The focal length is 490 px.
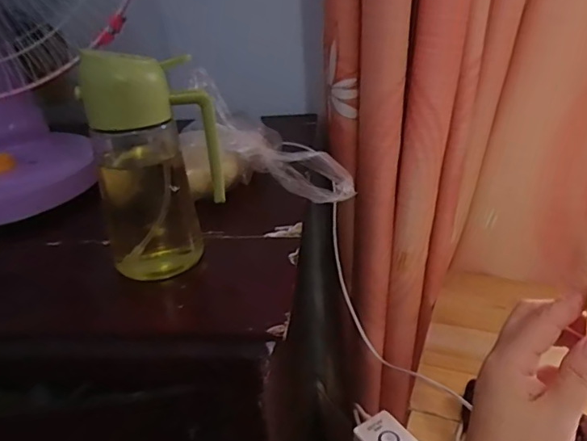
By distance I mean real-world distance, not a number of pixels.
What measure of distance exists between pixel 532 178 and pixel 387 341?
37.4 cm

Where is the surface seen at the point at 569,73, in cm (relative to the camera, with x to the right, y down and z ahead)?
(42.8, -22.7, 75.4)

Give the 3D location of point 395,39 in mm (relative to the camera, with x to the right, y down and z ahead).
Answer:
(129, -229, 618)

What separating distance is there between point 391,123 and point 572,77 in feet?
1.118

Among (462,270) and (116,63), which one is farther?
(462,270)

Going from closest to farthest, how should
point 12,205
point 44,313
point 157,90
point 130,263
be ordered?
point 157,90 < point 130,263 < point 12,205 < point 44,313

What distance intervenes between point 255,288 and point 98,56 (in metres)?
0.240

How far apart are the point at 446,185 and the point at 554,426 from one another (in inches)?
19.53

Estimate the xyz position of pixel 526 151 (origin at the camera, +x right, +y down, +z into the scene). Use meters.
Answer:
(0.391, -0.116, 0.813)

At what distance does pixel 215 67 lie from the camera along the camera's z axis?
0.779m

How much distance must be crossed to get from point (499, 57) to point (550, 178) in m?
0.259

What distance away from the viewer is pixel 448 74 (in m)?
0.640

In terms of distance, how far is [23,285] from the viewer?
1.809 ft

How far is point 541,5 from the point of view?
70.3cm

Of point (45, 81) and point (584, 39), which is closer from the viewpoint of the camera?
point (45, 81)

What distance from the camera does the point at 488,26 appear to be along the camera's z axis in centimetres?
65.2

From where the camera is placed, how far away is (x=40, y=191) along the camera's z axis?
0.535m

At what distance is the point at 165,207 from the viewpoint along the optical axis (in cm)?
41.6

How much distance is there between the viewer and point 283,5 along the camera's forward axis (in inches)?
33.42

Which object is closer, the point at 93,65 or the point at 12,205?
the point at 93,65

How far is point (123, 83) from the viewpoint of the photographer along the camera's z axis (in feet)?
1.142

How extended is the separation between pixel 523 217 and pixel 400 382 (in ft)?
1.191

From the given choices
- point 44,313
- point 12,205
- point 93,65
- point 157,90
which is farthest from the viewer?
point 44,313
